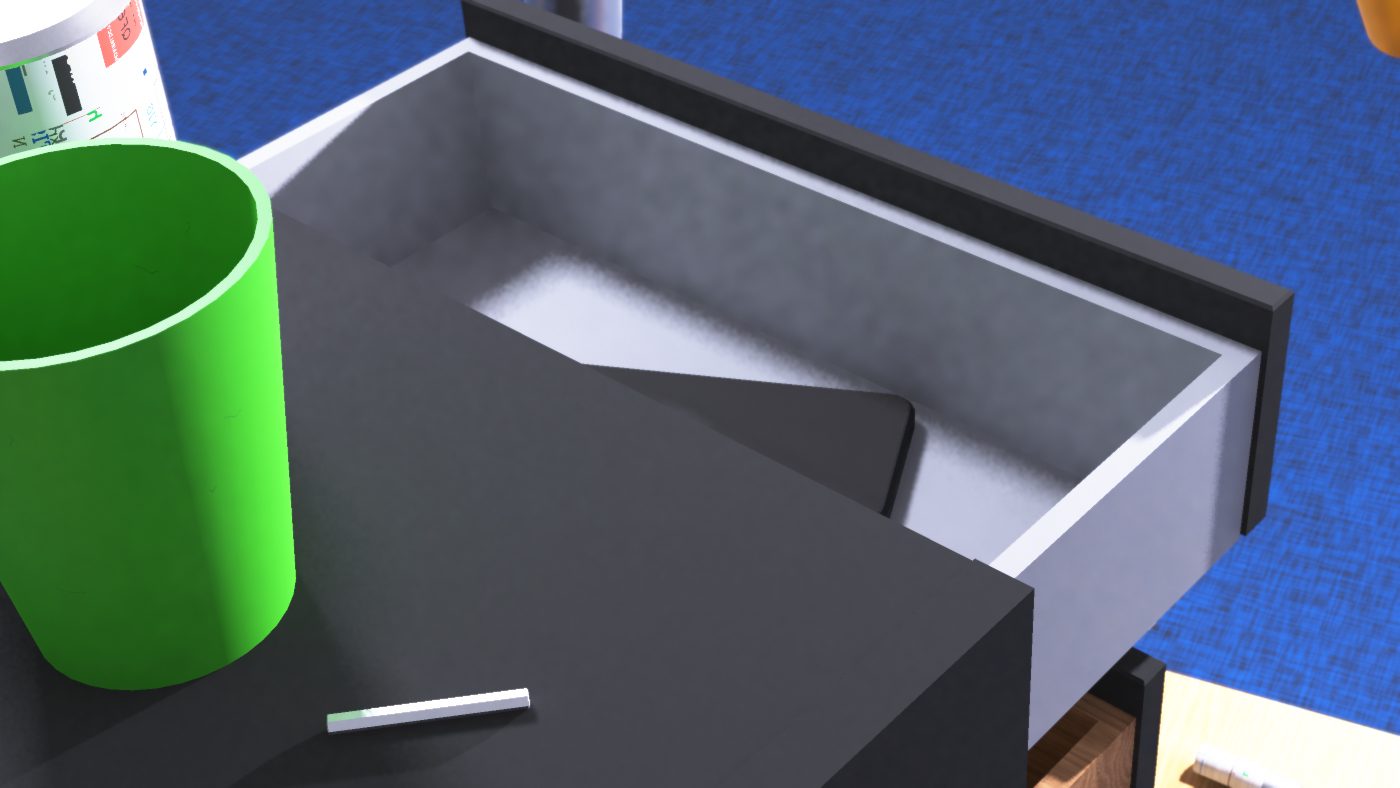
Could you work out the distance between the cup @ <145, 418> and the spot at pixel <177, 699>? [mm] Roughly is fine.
81
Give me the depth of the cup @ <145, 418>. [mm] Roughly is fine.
417
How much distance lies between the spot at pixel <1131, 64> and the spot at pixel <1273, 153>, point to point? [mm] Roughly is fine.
317
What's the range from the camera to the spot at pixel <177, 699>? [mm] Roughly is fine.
467
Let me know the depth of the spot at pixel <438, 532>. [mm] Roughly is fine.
506
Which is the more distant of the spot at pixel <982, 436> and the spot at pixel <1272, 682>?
spot at pixel <1272, 682>
